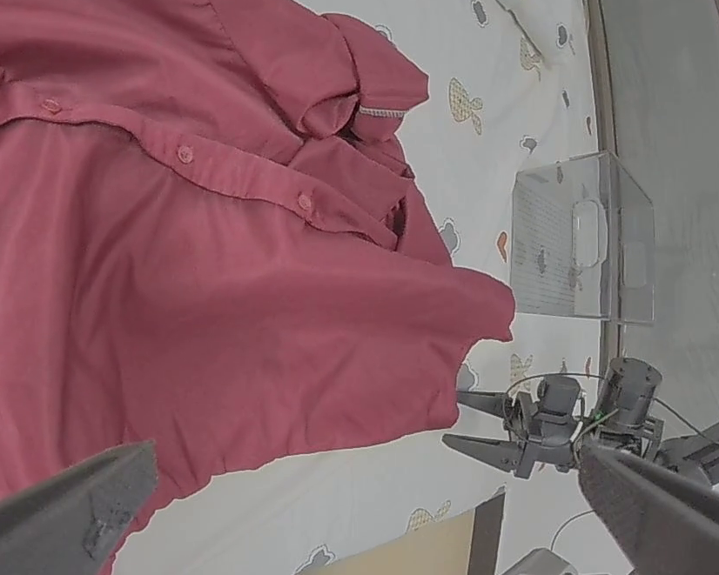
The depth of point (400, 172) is 38.0 centimetres.
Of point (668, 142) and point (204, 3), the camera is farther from point (668, 142).
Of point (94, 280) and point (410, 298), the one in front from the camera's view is point (94, 280).
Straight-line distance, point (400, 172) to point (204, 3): 20.7 centimetres.
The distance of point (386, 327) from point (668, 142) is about 92.1 centimetres.
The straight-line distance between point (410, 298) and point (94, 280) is 24.9 centimetres.
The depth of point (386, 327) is 40.8 centimetres.
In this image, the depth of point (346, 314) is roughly 37.2 centimetres.
